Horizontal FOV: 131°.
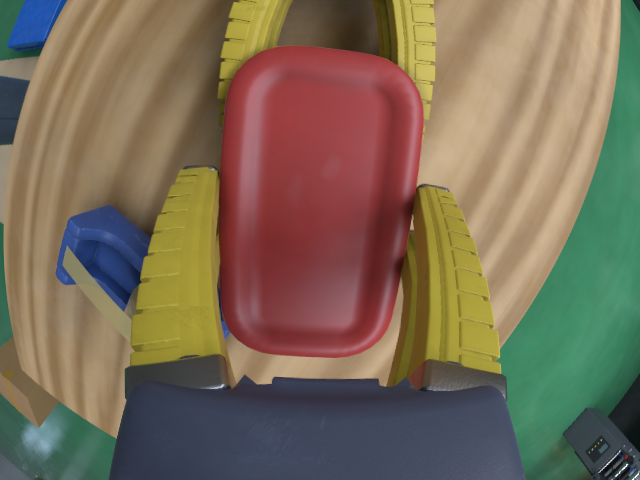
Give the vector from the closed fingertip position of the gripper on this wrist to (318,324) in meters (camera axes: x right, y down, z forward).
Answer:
(0.001, 0.064, 0.009)

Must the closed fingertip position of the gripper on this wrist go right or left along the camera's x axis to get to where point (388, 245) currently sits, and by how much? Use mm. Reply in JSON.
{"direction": "right", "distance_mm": 37}

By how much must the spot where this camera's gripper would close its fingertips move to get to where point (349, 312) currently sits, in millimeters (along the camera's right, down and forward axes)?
(19, 56, 8)

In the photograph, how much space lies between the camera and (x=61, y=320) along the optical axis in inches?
8.64

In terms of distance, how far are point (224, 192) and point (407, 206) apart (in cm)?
9.0

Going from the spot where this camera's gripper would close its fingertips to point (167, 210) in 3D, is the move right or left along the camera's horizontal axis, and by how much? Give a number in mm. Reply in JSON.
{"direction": "left", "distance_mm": 56}

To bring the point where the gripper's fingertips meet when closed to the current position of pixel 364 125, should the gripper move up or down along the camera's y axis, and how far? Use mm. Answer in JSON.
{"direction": "up", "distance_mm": 40}

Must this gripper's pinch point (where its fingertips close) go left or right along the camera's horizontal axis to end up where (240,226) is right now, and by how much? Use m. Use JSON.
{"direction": "left", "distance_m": 0.037}

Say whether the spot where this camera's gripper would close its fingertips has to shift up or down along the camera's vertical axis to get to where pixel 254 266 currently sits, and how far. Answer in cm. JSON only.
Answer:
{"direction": "down", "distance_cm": 2.9}

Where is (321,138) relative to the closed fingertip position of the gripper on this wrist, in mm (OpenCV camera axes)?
(3, -33, -19)

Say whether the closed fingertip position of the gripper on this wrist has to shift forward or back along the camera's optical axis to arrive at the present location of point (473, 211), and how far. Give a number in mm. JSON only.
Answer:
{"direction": "forward", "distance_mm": 63}

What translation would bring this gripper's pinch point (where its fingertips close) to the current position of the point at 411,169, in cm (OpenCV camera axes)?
(4.7, -1.9, -1.6)

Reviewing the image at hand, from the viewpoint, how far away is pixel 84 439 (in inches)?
52.91

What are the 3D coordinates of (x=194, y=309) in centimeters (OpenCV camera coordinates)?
(-3.3, 1.8, 6.7)

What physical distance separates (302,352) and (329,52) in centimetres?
16.1

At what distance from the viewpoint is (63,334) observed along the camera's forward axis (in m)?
0.225

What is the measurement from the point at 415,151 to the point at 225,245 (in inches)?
4.14

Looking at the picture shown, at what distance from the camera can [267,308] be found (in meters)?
0.151

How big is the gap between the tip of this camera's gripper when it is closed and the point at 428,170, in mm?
106

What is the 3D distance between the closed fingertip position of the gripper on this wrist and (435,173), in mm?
111
